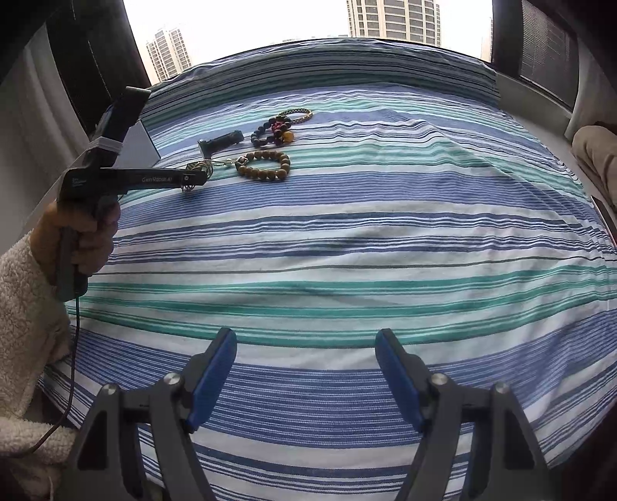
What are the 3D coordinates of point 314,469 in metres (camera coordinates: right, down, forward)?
(0.005, 0.123, 0.103)

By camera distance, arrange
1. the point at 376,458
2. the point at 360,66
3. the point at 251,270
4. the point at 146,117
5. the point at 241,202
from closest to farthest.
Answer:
the point at 376,458 < the point at 251,270 < the point at 241,202 < the point at 360,66 < the point at 146,117

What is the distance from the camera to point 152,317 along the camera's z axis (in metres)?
0.177

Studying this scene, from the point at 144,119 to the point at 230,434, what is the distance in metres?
0.863

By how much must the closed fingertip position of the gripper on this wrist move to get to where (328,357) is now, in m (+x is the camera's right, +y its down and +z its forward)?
(0.013, 0.023, 0.016)

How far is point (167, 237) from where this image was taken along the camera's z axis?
0.763ft

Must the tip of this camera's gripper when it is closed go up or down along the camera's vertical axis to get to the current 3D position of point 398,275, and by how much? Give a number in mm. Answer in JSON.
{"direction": "up", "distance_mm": 29}

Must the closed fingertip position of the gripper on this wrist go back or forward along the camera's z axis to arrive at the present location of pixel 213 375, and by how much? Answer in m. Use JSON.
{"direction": "back", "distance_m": 0.047}

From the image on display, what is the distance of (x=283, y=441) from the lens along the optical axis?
11.6 cm

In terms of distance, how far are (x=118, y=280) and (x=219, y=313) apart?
0.154 metres

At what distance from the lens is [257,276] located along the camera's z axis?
187 mm

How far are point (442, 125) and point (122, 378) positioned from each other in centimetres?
54.8

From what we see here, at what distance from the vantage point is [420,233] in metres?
0.188

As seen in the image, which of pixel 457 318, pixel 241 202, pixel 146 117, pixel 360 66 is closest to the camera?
pixel 457 318

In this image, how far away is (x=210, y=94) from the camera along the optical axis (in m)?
0.498

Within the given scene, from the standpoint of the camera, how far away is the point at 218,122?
1.389 feet

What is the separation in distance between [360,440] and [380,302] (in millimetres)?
95

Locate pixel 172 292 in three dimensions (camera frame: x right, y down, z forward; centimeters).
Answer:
(-12.0, 2.4, 18.9)

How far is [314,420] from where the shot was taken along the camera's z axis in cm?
12.2

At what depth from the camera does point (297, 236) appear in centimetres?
20.3

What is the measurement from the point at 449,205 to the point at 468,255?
0.060 metres

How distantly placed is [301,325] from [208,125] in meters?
0.489

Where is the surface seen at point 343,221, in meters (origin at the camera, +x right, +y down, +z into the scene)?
(0.033, -0.039, 0.207)

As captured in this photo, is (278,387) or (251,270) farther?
(251,270)

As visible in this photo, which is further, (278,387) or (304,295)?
(304,295)

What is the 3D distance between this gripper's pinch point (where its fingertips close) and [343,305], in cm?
4.3

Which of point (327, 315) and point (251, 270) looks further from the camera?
point (251, 270)
